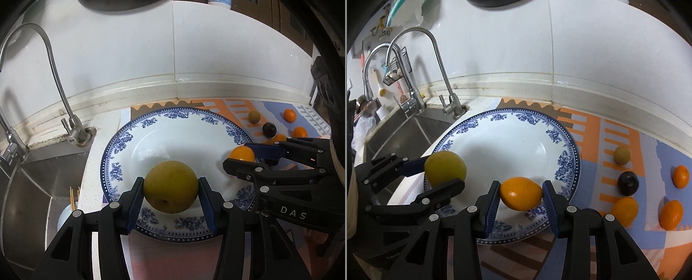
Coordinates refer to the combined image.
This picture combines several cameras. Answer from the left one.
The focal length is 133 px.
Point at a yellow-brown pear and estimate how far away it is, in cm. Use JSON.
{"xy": [170, 187], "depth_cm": 9.5}
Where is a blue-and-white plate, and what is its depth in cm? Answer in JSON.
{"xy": [138, 128], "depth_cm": 21.3}
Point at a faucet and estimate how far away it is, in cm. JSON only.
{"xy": [64, 103], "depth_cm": 17.2}
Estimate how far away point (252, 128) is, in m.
0.222
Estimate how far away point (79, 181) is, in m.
0.173
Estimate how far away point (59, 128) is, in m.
0.258
